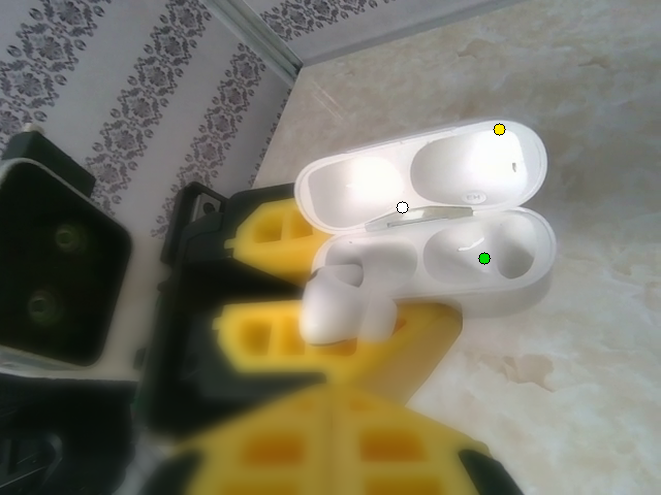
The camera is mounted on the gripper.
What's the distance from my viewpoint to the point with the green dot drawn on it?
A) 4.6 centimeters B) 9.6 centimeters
B)
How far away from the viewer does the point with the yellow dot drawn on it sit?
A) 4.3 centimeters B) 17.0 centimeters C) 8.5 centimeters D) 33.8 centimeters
C)
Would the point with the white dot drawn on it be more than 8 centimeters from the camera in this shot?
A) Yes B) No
A)
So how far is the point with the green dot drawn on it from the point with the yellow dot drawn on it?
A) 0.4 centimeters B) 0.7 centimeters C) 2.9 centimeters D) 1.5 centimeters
C)
